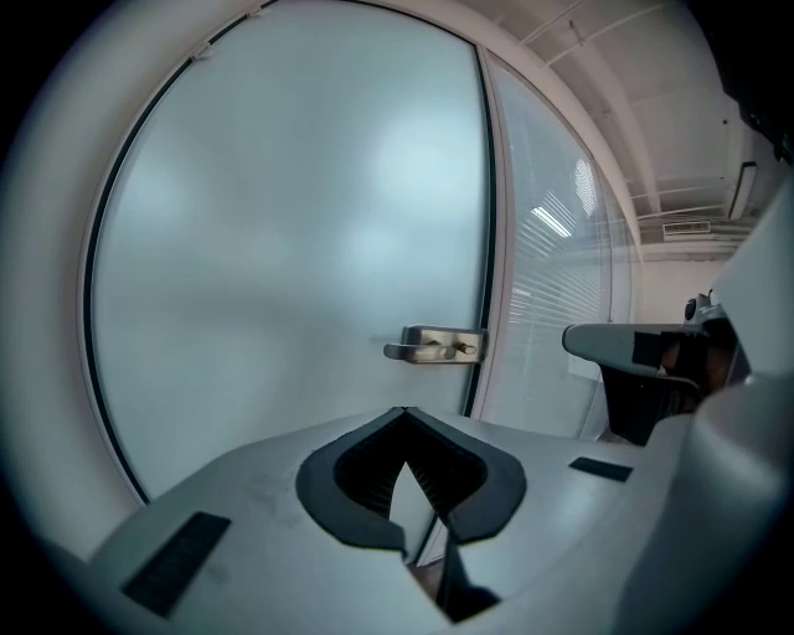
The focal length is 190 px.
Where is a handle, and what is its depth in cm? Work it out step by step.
Position in the image: (432, 347)
Endpoints: (435, 328), (435, 364)
Apparent size = 364 - 328 = 36 px
Physical size ≈ 6.6 cm
Depth = focal length · physical size / apparent size = 190 · 6.6 / 36 = 34.8 cm
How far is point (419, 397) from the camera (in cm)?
36.8
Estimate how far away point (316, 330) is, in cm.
28.0
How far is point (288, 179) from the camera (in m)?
0.236
